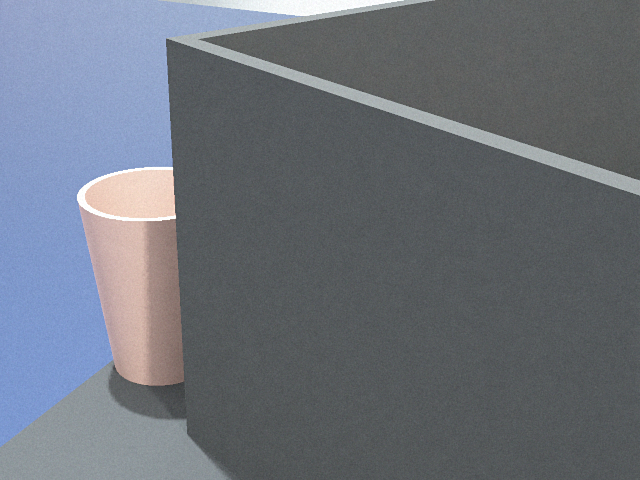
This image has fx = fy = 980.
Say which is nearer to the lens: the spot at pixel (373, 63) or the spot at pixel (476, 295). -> spot at pixel (476, 295)
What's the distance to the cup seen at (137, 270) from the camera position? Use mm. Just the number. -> 421
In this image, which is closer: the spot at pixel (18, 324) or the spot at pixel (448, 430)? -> spot at pixel (448, 430)
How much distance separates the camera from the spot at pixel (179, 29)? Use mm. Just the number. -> 5207
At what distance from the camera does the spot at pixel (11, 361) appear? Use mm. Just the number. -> 2145
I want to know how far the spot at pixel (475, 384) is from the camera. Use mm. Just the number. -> 271
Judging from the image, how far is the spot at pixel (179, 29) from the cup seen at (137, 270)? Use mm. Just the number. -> 4965
